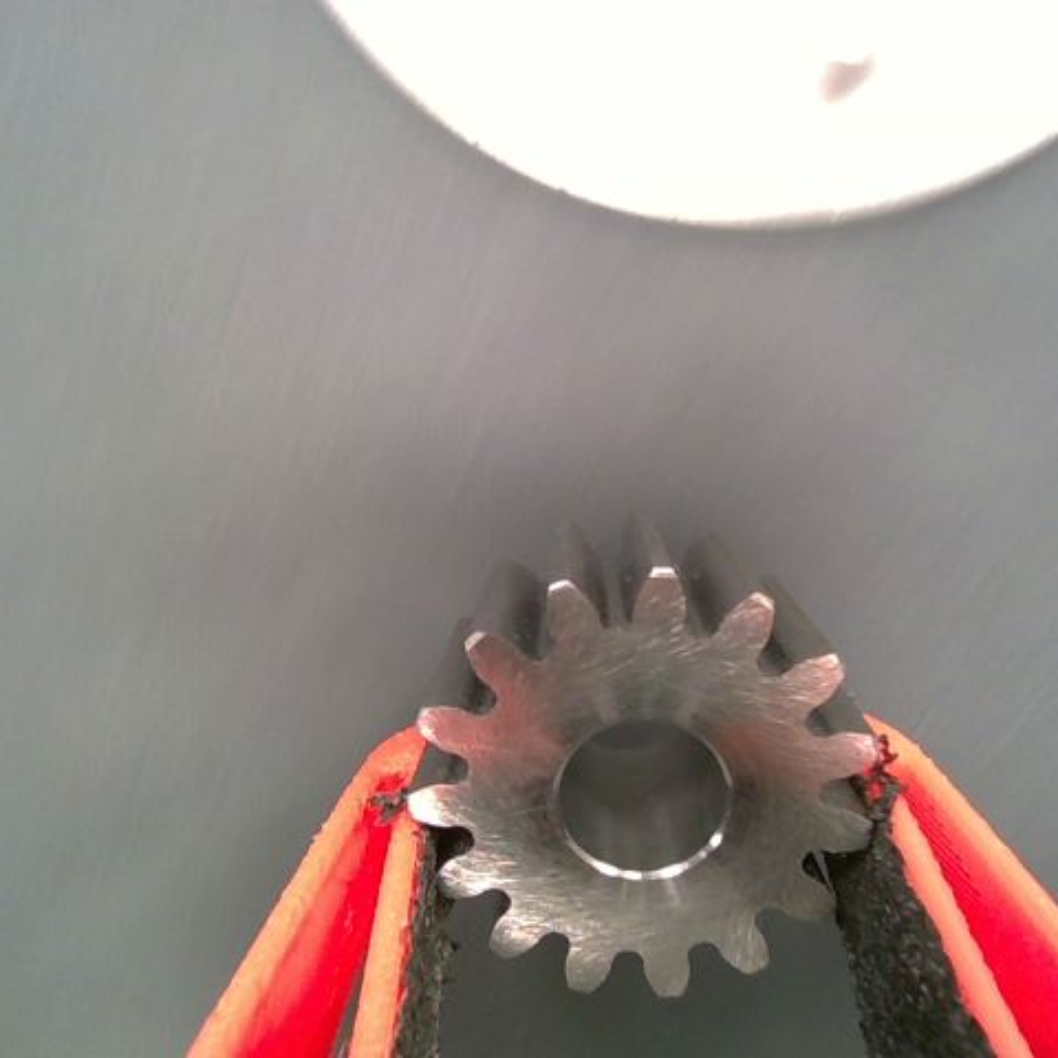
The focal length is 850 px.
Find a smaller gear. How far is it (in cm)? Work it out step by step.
Location: (644, 783)
Opposite edges: (559, 933), (751, 583)
Size in the image = √((751 - 559)² + (933 - 583)²) = 399 px
Actual size ≈ 3.6 cm
Depth = focal length · actual size / size in the image = 850 · 3.6 / 399 = 7.7 cm
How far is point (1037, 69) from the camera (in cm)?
11.3
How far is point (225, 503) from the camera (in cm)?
12.3
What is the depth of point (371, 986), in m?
0.061
